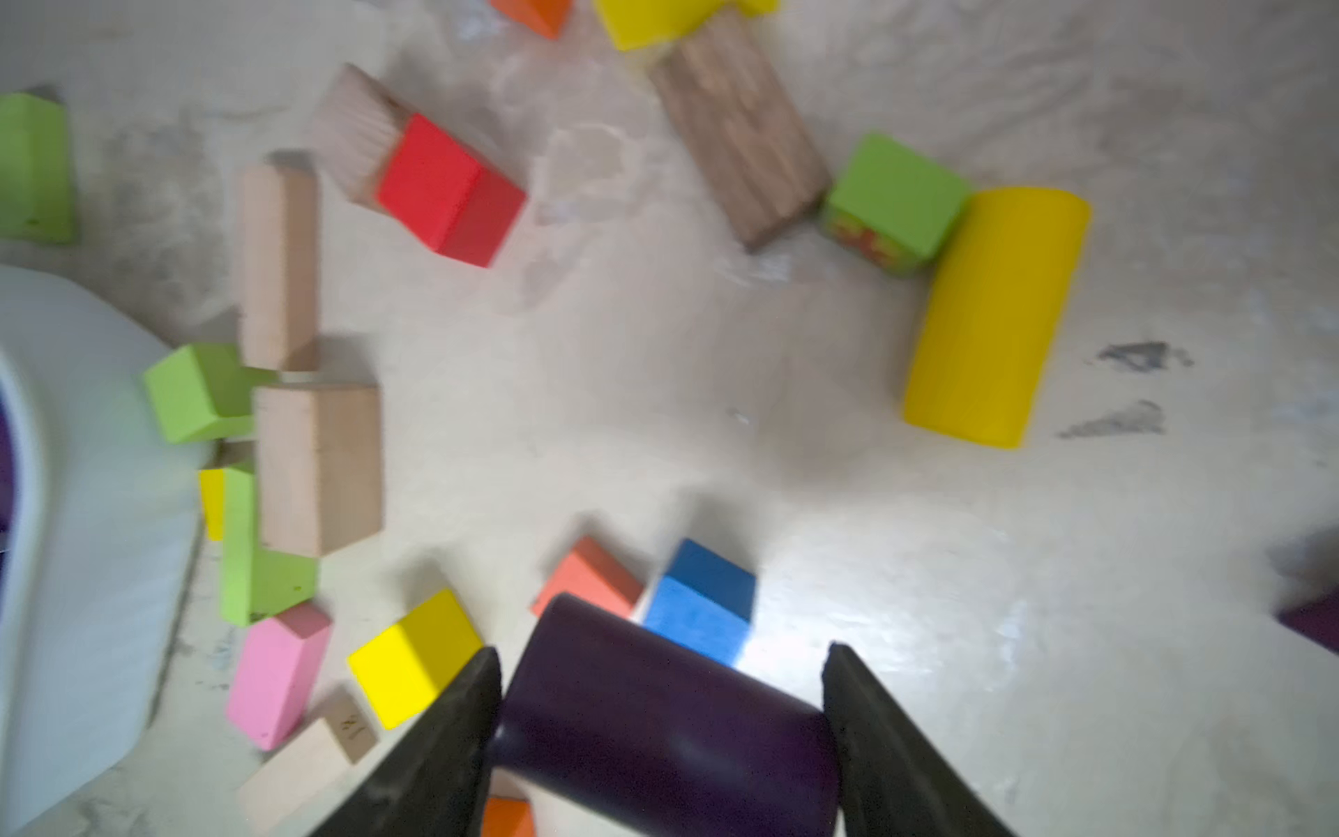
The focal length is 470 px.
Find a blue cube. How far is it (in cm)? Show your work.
Pixel: (699, 609)
Endpoints: (658, 579), (750, 623)
Apparent span = √((750 − 658)² + (623 − 579)²) = 102 px
Real span ≈ 2.9 cm
Depth = focal length × real span / apparent span = 470 × 2.9 / 102 = 13.4 cm
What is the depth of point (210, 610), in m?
0.238
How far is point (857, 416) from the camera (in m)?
0.154
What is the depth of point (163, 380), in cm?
18.8
